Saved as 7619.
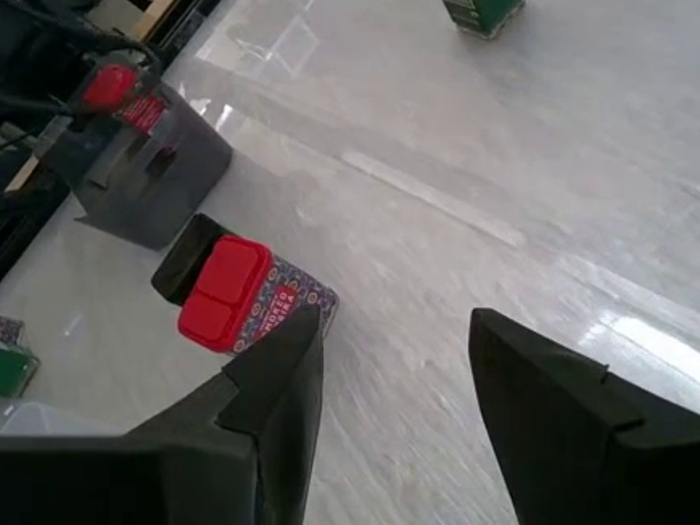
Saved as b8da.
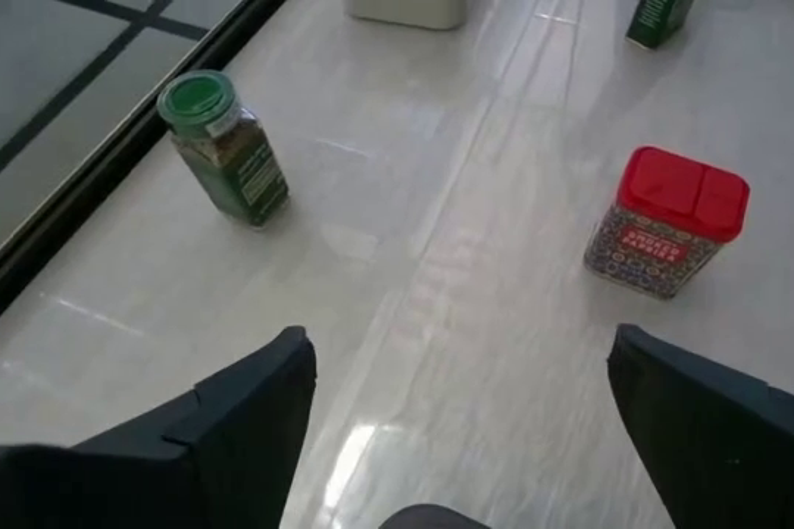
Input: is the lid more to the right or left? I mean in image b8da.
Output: Right
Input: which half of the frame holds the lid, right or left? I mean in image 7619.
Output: Left
